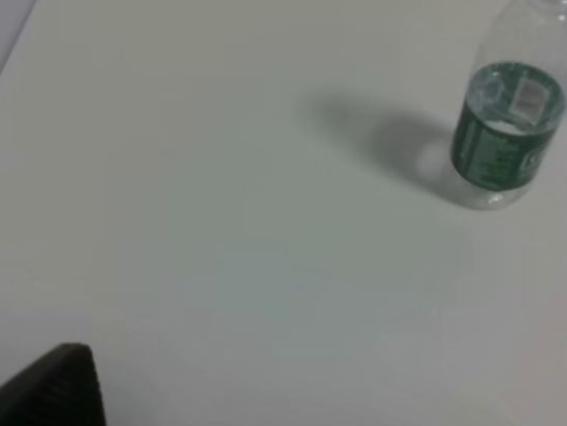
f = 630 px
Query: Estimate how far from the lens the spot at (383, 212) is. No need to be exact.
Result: 414 mm
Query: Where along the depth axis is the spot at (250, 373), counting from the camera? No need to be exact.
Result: 343 mm
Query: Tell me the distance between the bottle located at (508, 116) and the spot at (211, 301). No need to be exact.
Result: 203 mm
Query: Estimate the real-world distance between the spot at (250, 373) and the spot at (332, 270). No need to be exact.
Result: 83 mm
